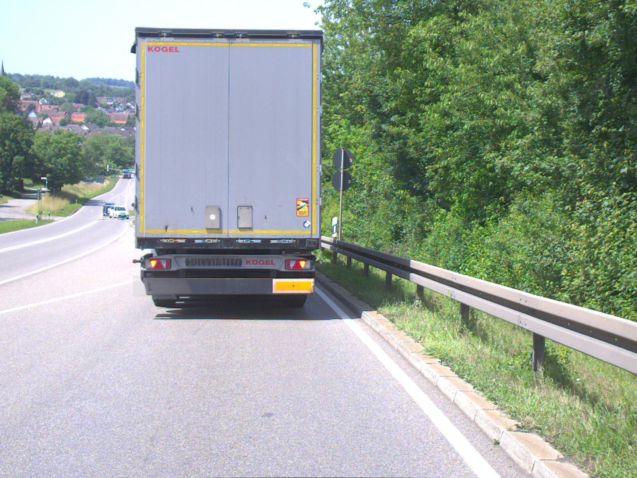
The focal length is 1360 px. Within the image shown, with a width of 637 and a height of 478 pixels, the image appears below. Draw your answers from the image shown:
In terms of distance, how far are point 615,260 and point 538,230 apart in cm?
578

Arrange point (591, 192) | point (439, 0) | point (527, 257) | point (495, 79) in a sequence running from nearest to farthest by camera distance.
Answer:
1. point (591, 192)
2. point (527, 257)
3. point (495, 79)
4. point (439, 0)

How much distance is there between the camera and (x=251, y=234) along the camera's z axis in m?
18.5

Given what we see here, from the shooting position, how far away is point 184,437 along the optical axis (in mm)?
9121

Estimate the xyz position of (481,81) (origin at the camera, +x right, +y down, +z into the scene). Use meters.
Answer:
(3.21, -3.10, 26.96)

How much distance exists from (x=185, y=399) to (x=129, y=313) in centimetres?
862

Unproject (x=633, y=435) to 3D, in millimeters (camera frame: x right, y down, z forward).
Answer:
(1797, 1110, 7802)

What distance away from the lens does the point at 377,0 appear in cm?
3340

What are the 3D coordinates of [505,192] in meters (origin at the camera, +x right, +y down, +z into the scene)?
(3.96, -0.99, 28.93)

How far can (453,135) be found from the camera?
29535 millimetres

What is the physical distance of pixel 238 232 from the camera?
60.4 feet

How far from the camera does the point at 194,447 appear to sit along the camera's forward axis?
877 centimetres

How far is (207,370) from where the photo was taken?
42.3 ft

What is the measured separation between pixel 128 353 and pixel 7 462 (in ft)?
20.7

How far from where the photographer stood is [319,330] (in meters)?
17.4

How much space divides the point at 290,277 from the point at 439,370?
7323 mm

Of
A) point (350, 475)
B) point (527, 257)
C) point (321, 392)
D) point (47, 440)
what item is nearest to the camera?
point (350, 475)

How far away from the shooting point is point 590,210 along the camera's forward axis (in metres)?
19.8

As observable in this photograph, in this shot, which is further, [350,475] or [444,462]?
[444,462]

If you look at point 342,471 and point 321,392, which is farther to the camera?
point 321,392

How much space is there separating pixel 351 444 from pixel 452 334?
6142 millimetres

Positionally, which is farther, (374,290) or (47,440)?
(374,290)

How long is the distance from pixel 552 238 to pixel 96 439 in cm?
1195
